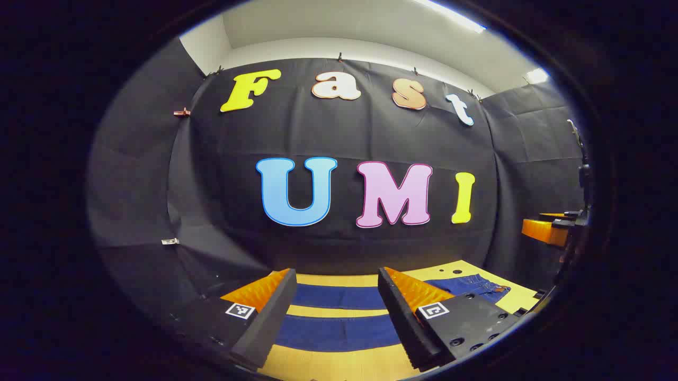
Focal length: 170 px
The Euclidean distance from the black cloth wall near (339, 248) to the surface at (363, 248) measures 10.9 cm.
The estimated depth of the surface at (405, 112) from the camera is 70.3 cm.
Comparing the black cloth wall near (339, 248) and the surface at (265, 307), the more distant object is the black cloth wall near (339, 248).
